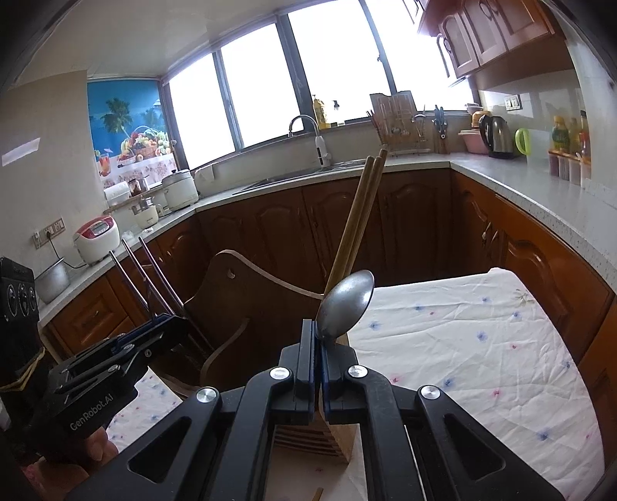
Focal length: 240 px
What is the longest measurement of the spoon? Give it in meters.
0.037 m

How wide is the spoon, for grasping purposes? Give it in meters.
0.018 m

